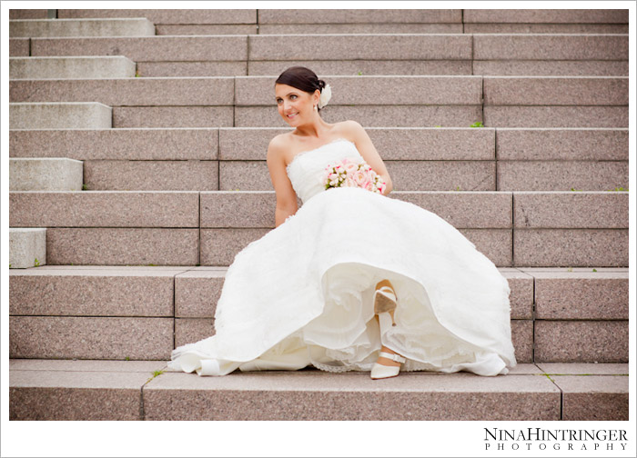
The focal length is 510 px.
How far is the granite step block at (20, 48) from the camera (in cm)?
509.4
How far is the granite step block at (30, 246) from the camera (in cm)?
310.0
